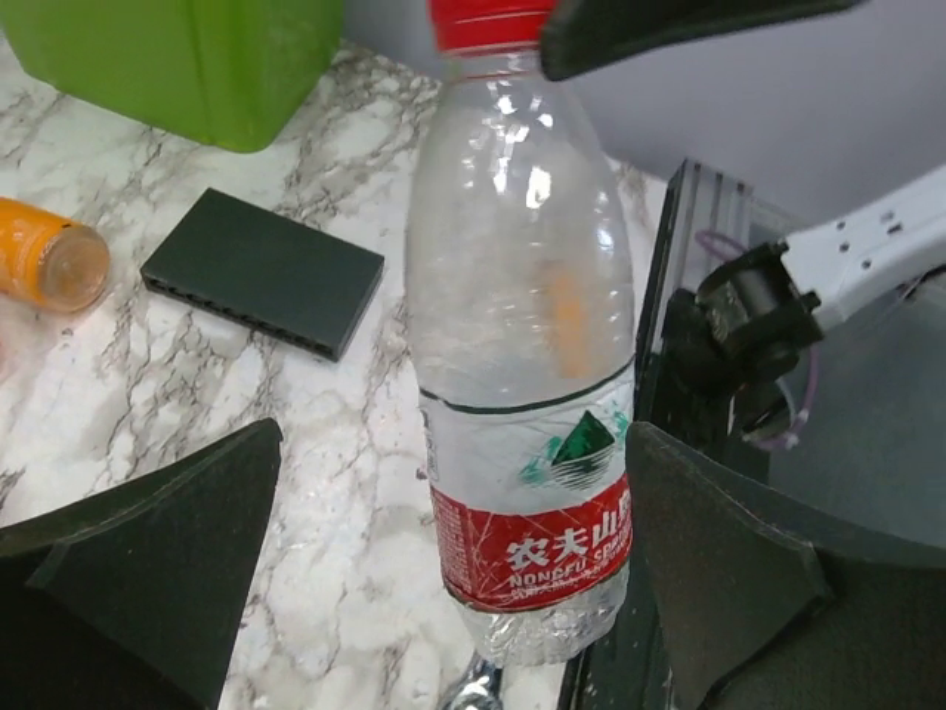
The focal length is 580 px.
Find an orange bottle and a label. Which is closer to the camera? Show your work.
Orange bottle: pixel (53, 259), depth: about 38.2 cm
Label: pixel (529, 494), depth: about 16.3 cm
Depths: 16.3 < 38.2
Answer: label
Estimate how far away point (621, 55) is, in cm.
13.1
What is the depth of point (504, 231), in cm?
13.6
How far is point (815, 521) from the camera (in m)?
0.083
